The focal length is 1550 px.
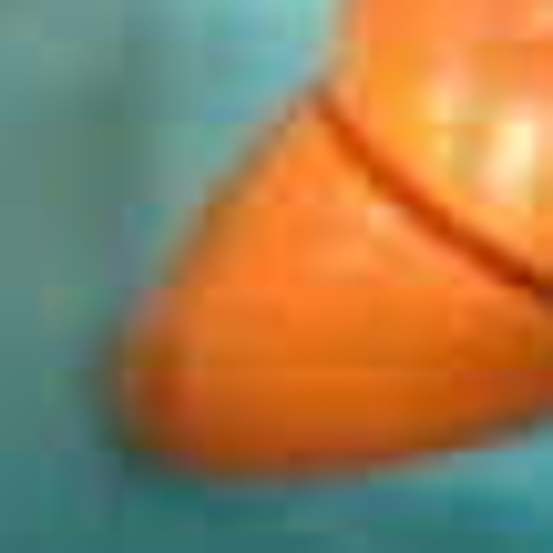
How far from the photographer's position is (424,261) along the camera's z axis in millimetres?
114

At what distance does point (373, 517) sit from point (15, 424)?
0.128ft

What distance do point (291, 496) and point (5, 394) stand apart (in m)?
0.03

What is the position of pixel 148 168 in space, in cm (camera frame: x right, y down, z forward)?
(-1.1, -1.0, 14.0)

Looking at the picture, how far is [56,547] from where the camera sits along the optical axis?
13.2cm

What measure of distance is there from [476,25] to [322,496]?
0.06 m

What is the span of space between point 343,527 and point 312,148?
0.05 m

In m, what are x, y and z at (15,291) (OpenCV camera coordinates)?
(-0.022, 0.001, 0.130)

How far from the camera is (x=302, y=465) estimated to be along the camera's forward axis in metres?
0.13

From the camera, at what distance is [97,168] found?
0.444ft

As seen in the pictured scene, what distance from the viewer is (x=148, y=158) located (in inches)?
5.49

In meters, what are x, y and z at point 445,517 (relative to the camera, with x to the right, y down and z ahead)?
(0.017, 0.024, 0.151)

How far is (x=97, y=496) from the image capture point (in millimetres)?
136

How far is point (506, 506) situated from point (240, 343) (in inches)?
1.63

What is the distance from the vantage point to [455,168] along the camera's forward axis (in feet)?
0.37

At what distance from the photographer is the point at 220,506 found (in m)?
0.14

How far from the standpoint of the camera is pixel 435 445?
124 mm

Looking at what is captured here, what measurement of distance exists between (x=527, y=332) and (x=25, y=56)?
45 millimetres
